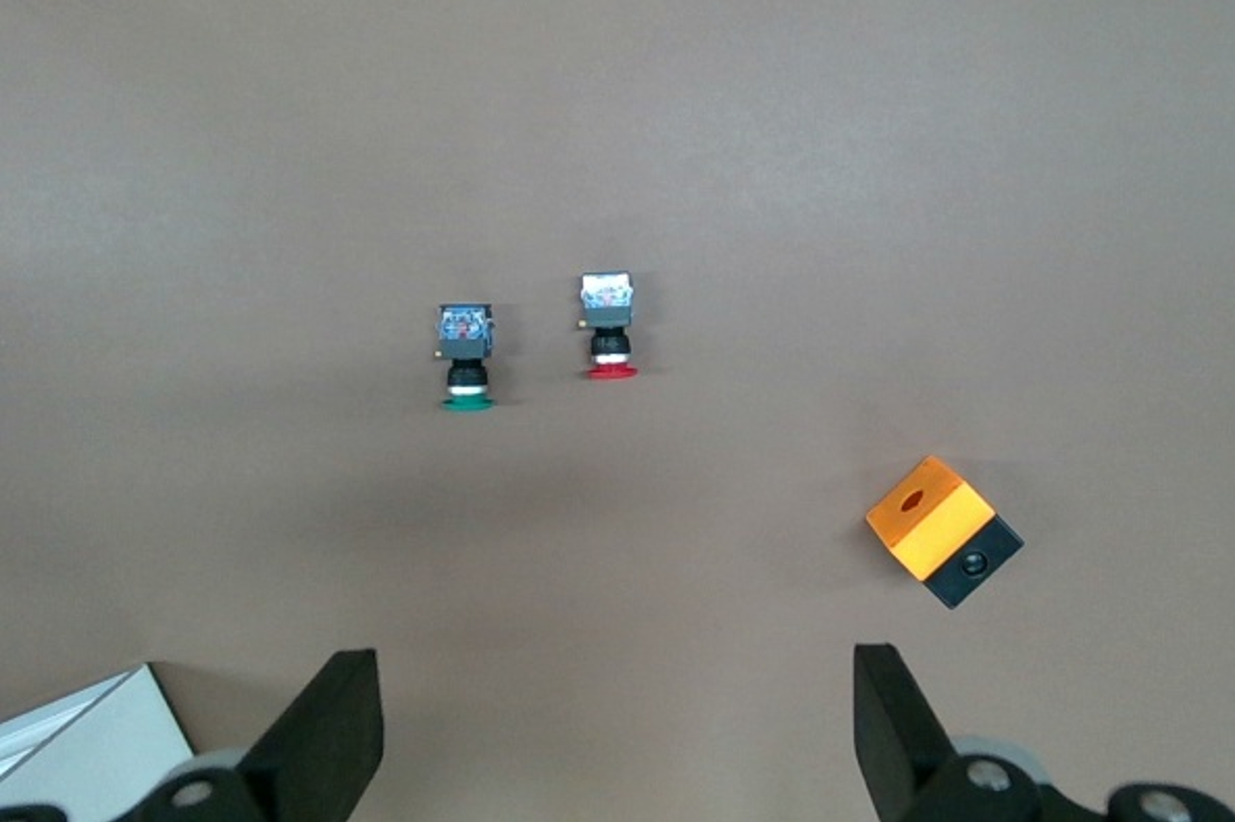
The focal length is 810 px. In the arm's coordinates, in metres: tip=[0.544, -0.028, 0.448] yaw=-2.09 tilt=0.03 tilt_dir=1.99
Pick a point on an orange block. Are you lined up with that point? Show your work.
Orange block: at (931, 510)
Where the gripper would land: (660, 363)
Error right in the picture ≈ 0.190 m
Error up in the picture ≈ -0.099 m
Picture right, in the arm's axes = (cos(yaw), sin(yaw)) = (cos(-2.09), sin(-2.09)) = (-0.496, -0.868)
Picture up, in the arm's axes = (-sin(yaw), cos(yaw)) = (0.868, -0.496)
Move = error right × picture right + error up × picture up = 0.190 × (-0.496, -0.868) + (-0.099) × (0.868, -0.496) = (-0.180, -0.116) m
Target = tip + move = (0.544, -0.028) + (-0.180, -0.116) = (0.364, -0.144) m
Distance to move = √((-0.180)² + (-0.116)²) = 0.214 m
Lined up (within 0.02 m)? 0.214 ≥ 0.02, so no
